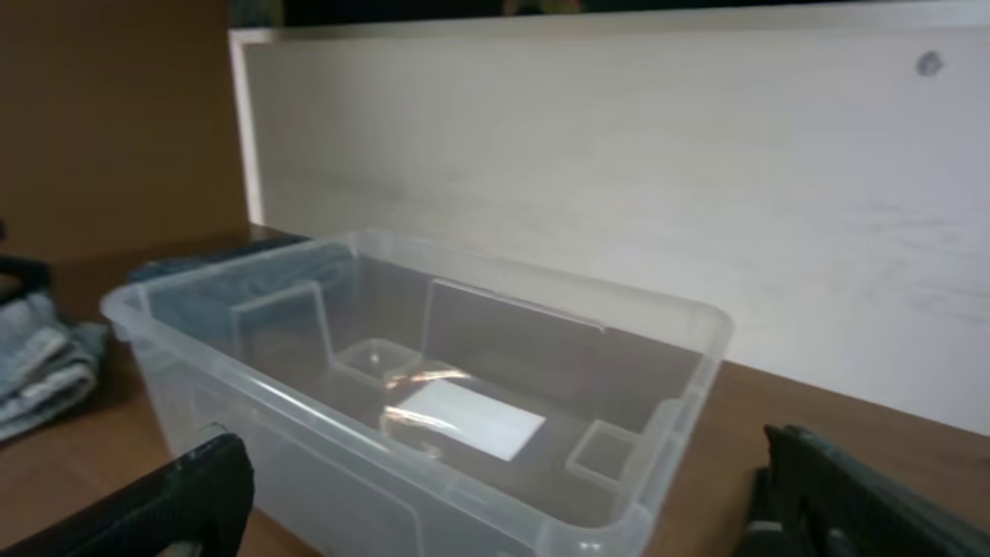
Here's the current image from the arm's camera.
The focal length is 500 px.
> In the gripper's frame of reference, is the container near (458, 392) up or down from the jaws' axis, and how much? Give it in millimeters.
down 240 millimeters
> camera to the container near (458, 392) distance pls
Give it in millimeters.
498 millimeters
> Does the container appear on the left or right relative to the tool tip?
left
